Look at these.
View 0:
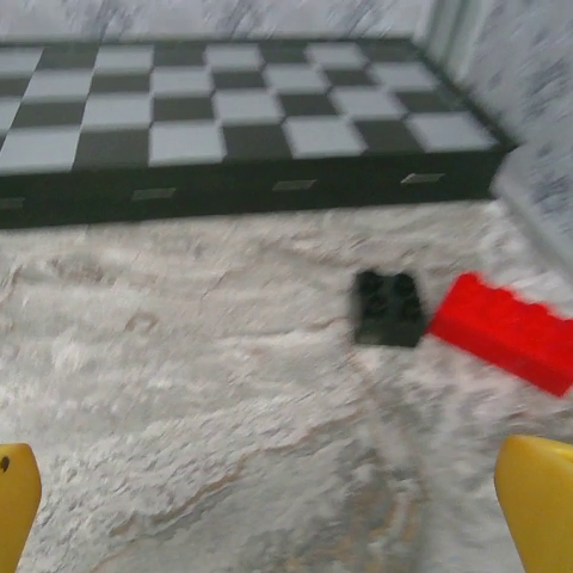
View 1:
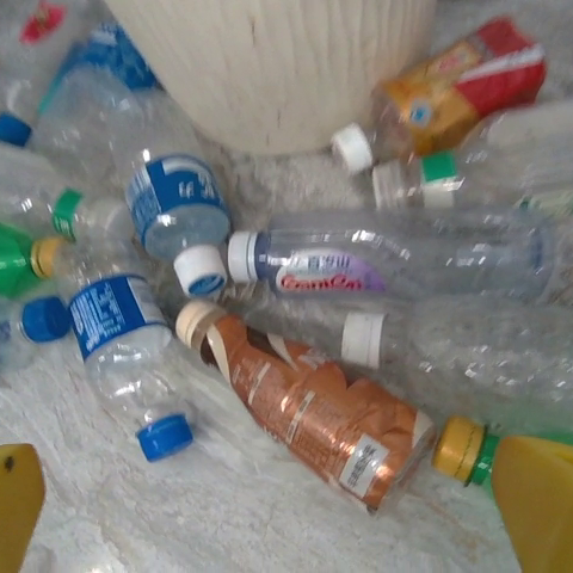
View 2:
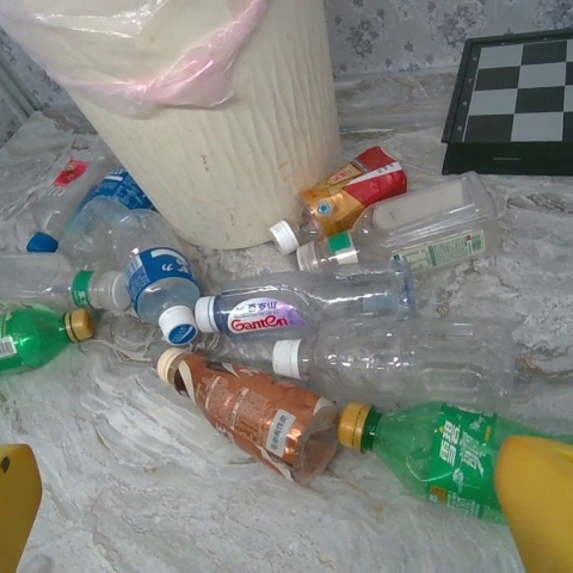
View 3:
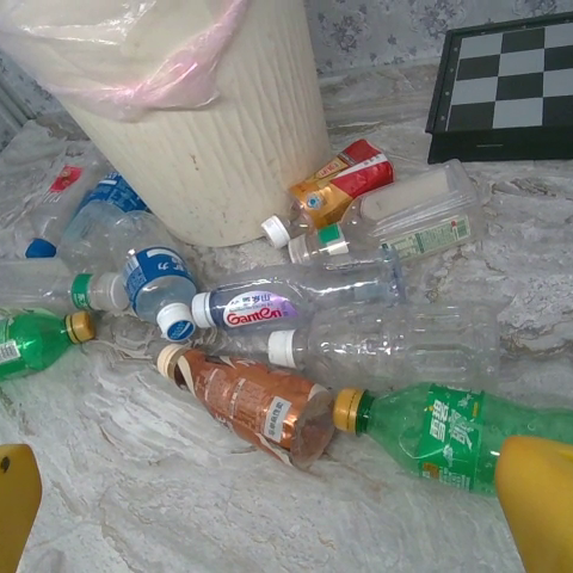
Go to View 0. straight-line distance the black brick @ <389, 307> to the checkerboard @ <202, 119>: 15.9 cm
